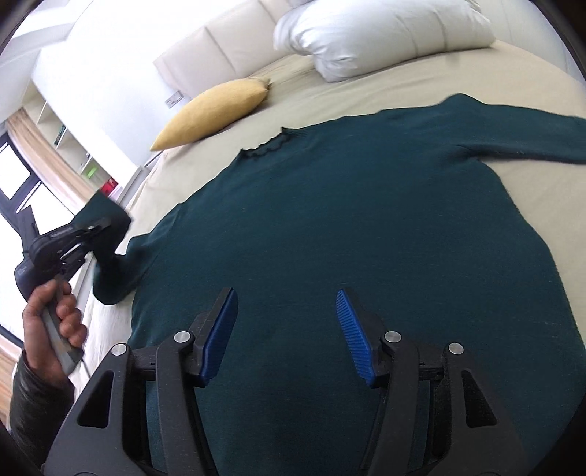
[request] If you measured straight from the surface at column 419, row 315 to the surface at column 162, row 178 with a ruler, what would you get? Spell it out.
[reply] six hundred sixty-three millimetres
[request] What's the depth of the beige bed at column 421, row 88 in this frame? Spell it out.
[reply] two hundred sixty millimetres
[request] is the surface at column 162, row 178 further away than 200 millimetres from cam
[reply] yes
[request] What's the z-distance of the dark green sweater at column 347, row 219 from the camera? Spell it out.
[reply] one hundred sixty-eight millimetres
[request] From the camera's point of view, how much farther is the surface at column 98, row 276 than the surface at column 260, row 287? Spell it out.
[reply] eighty millimetres
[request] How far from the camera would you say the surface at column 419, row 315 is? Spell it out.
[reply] one hundred six millimetres
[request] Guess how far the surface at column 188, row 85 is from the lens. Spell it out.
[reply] one thousand two hundred fifty-nine millimetres
